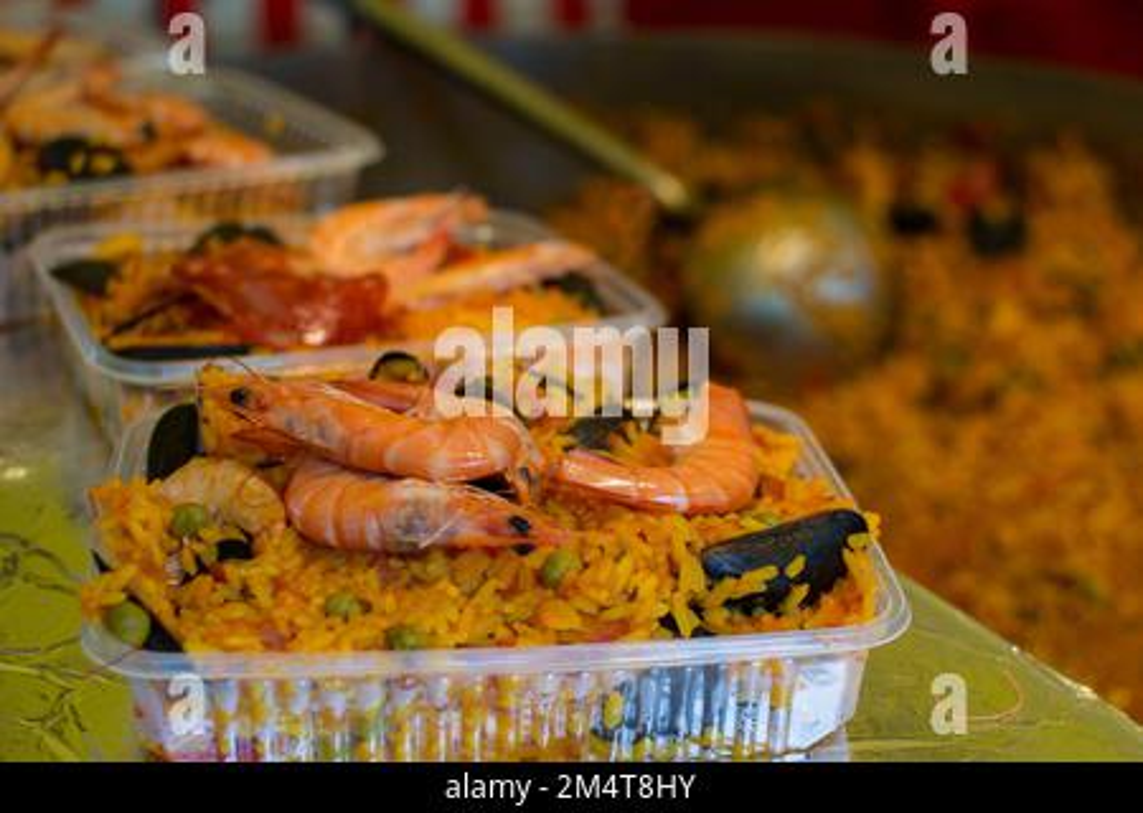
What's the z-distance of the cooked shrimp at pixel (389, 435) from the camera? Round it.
48 cm

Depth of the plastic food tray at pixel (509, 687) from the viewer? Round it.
46 cm

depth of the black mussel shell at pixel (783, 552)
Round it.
49 cm

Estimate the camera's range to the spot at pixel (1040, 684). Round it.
51 cm

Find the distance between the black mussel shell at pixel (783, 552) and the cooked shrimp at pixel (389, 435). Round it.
9 cm

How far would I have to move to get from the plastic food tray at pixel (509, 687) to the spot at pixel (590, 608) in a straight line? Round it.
3 cm

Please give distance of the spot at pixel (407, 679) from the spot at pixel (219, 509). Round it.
7 cm

